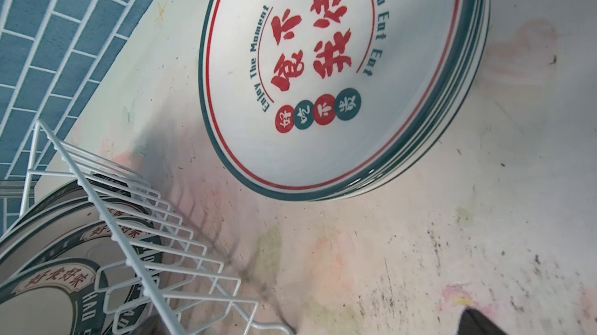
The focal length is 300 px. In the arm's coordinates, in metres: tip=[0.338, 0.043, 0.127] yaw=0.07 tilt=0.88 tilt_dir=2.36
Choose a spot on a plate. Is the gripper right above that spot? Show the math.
Plate: at (344, 11)
Going straight down, the gripper lands at: (421, 268)
Gap right in the picture ≈ -0.024 m
Gap up in the picture ≈ 0.148 m
Picture right, in the arm's axes = (cos(yaw), sin(yaw)) = (cos(0.07), sin(0.07)) = (0.998, 0.070)
Picture up, in the arm's axes = (-sin(yaw), cos(yaw)) = (-0.070, 0.998)
Move = gap right × picture right + gap up × picture up = -0.024 × (0.998, 0.070) + 0.148 × (-0.070, 0.998) = (-0.034, 0.146) m
Target = tip + move = (0.338, 0.043) + (-0.034, 0.146) = (0.304, 0.189) m
Distance to move = √((-0.034)² + 0.146²) = 0.150 m
Lined up (within 0.02 m)? 0.150 ≥ 0.02, so no
